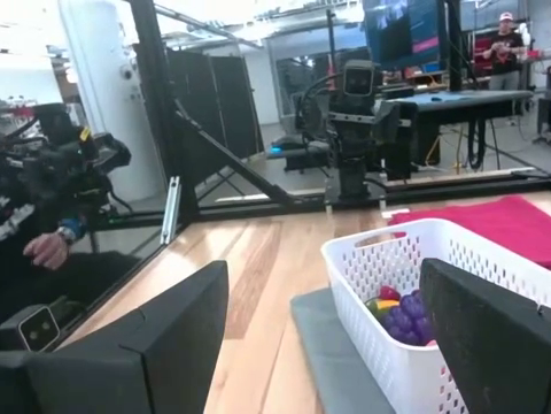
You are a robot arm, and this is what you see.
> In this picture, how far from the camera is the surface at <207, 283>, in inches?
3.5
> From the camera's point of view, is the surface at <261, 40> or the surface at <534, 185> farther away?
surface at <261, 40>
> Please estimate how far the surface at <169, 196> lies from the surface at <261, 40>. I need it in inches.
151.9
